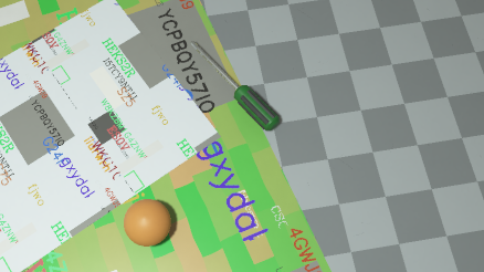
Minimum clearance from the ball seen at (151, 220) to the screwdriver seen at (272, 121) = 4.9 in
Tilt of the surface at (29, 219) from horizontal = 0°
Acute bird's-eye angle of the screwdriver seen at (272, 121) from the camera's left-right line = 48°
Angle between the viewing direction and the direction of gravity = 21°
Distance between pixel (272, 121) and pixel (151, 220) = 6.0 in
